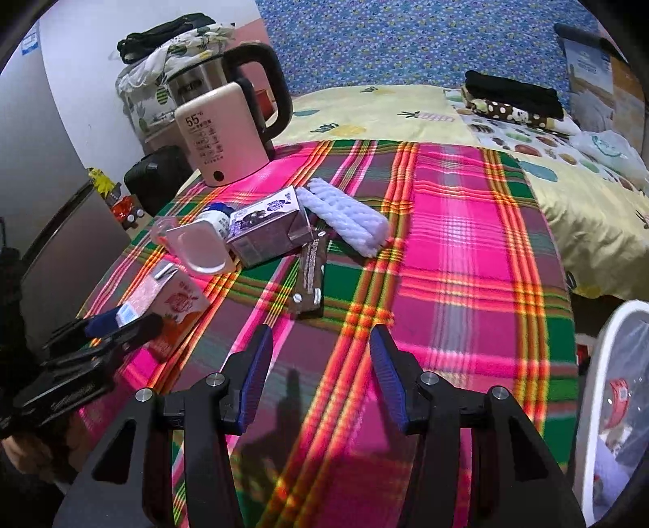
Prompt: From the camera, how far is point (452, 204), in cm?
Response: 22.9 cm

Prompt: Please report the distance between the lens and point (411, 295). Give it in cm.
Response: 17.3 cm

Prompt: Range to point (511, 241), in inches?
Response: 7.1 in

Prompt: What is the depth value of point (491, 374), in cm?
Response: 12.0 cm

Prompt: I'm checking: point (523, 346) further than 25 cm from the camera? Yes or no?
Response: No

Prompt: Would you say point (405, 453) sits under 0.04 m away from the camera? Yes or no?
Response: No

